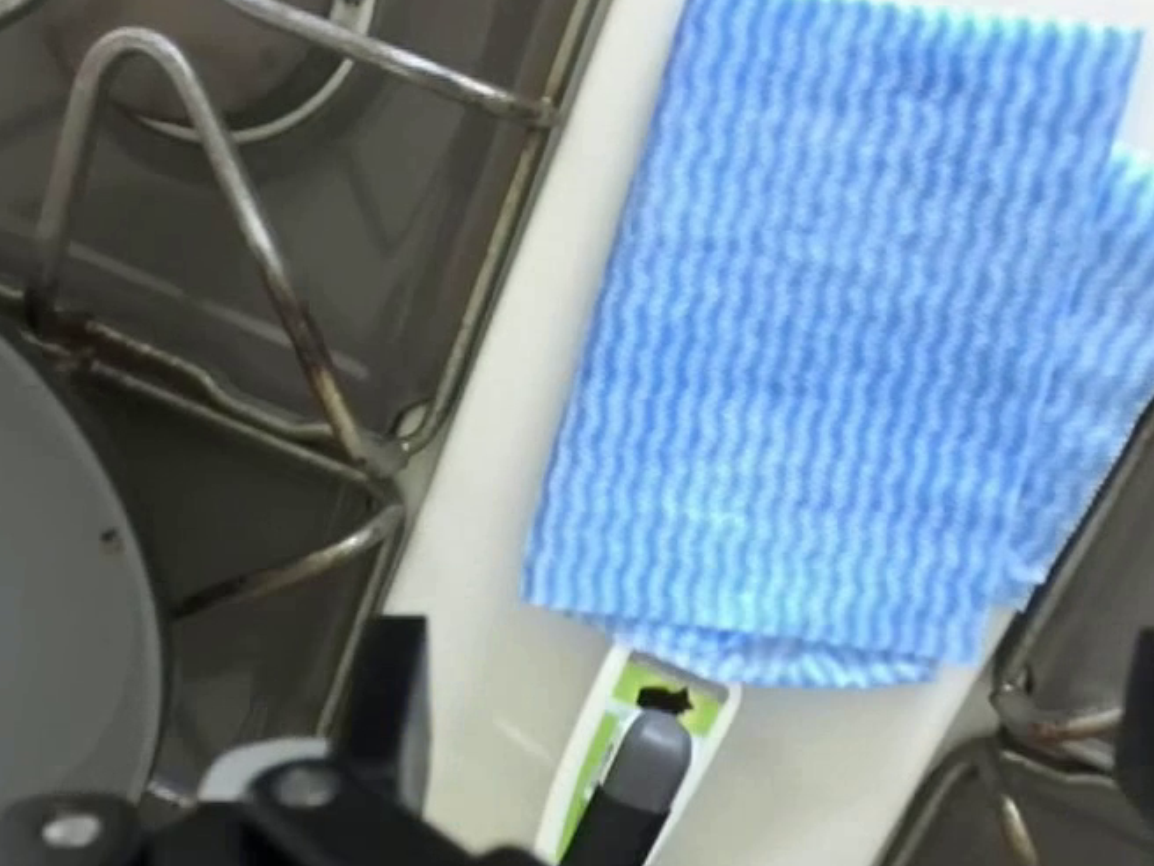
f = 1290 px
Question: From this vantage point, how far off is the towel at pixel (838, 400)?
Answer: About 34.8 centimeters.

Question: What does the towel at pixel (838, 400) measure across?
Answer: About 14.3 centimeters.

